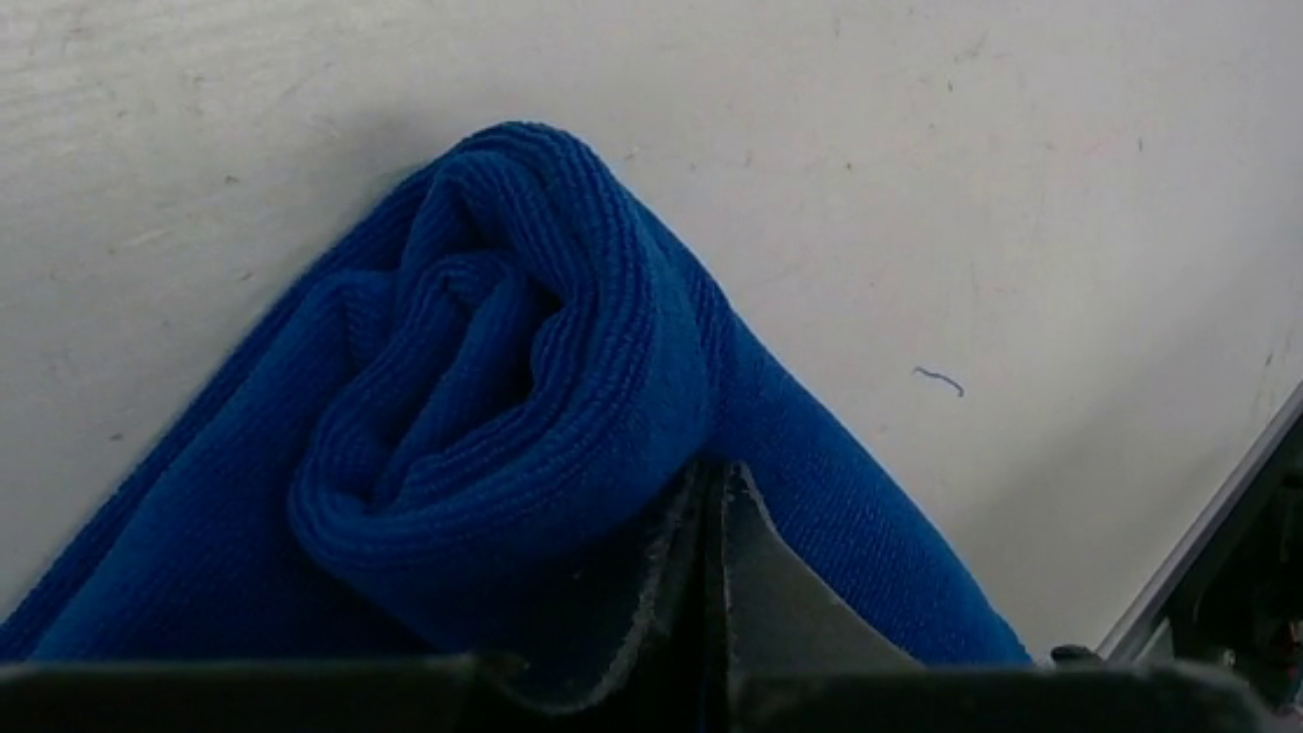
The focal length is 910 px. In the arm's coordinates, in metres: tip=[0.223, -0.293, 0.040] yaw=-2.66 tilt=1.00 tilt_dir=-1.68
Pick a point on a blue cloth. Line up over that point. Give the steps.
Blue cloth: at (496, 370)
Spot straight below the gripper: (598, 442)
Offset right in the picture ≈ -0.035 m
Offset up in the picture ≈ 0.019 m
Picture right, in the arm's axes = (cos(yaw), sin(yaw)) = (cos(-2.66), sin(-2.66)) = (-0.886, -0.463)
Picture up, in the arm's axes = (-sin(yaw), cos(yaw)) = (0.463, -0.886)
Move = offset right × picture right + offset up × picture up = -0.035 × (-0.886, -0.463) + 0.019 × (0.463, -0.886) = (0.040, -0.001) m
Goal = tip + move = (0.223, -0.293) + (0.040, -0.001) = (0.263, -0.294) m
Distance to move = √(0.040² + (-0.001)²) = 0.040 m
Lined up before moving (within 0.02 m)? 0.040 ≥ 0.02, so no
